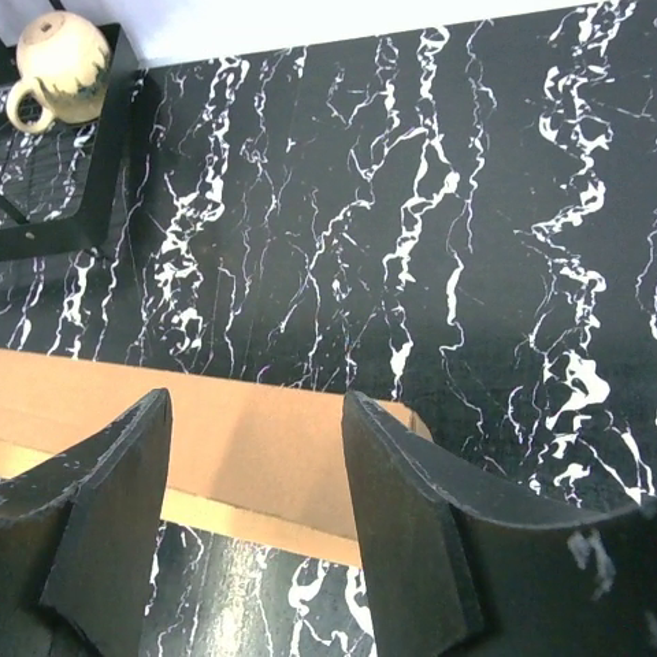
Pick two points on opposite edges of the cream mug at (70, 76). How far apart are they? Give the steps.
Physical size: about 9.0 cm
Endpoints: (18, 66), (106, 83)
Apparent size = sqrt((106 - 18)^2 + (83 - 66)^2) = 90 px
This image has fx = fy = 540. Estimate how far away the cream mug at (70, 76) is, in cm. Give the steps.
Depth = focal length * physical size / apparent size = 540 * 9.0 / 90 = 54.0 cm
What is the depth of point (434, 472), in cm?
8.8
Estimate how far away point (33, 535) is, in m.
0.060
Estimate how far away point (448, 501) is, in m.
0.074
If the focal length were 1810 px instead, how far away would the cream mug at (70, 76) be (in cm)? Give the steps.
Depth = focal length * physical size / apparent size = 1810 * 9.0 / 90 = 181.0 cm
